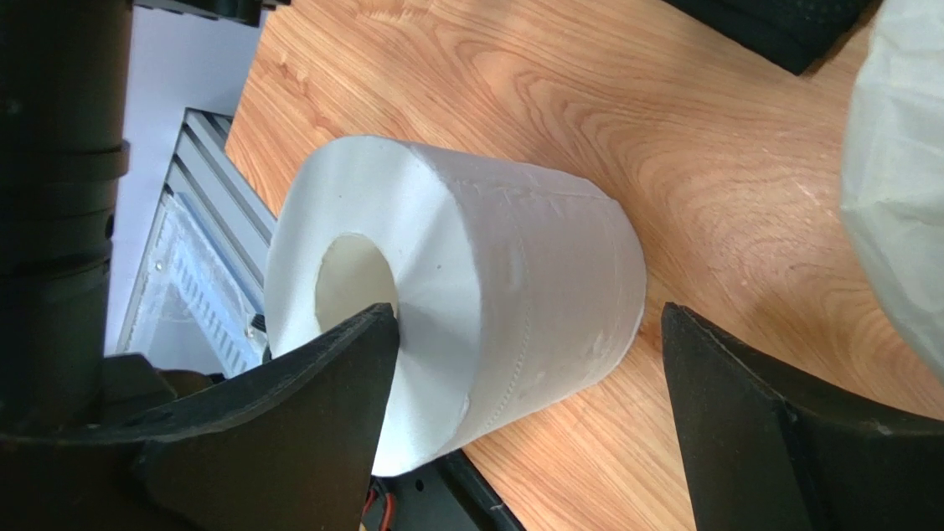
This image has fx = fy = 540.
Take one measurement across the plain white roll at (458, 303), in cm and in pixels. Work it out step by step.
Physical span ≈ 9.2 cm
Edge pixels: (380, 137), (513, 420)
Apparent span = √((513 - 380)² + (420 - 137)²) = 313 px
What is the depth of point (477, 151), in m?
0.260
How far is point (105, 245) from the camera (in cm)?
12.3
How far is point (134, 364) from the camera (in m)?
0.154
